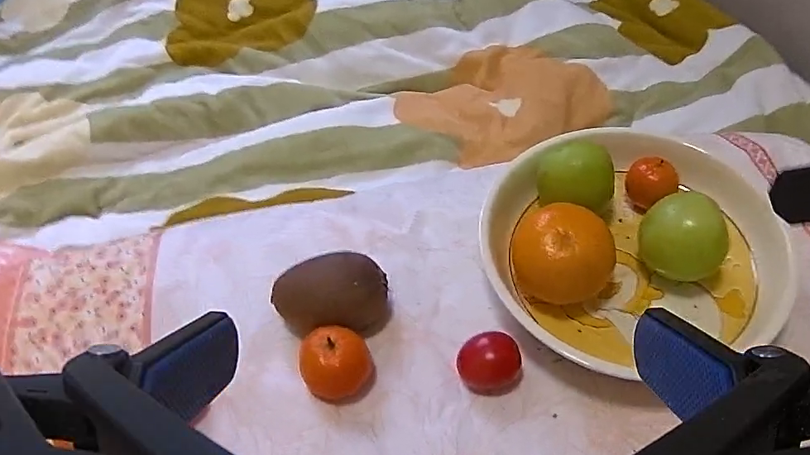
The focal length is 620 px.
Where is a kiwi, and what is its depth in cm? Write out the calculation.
Pixel: (333, 288)
Endpoints: (271, 295), (387, 291)
Apparent size = √((387 − 271)² + (295 − 291)²) = 116 px
True size ≈ 6.6 cm
Depth = focal length × true size / apparent size = 620 × 6.6 / 116 = 35.3 cm
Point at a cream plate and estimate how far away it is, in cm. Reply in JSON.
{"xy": [705, 306], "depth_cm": 34.4}
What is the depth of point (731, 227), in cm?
38.4
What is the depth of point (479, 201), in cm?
42.8
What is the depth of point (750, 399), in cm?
8.0
